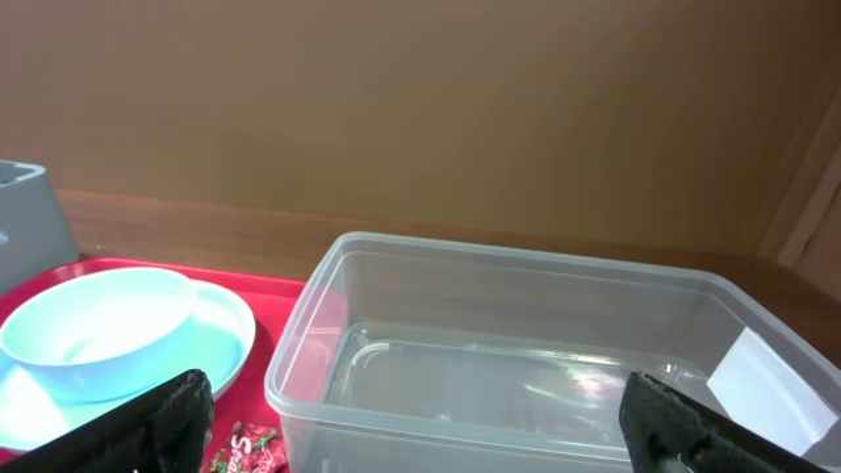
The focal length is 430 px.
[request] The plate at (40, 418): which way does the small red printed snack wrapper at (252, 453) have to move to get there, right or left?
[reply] left
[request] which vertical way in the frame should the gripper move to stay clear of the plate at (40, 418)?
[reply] up
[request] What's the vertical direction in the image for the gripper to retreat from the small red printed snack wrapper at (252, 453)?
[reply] up
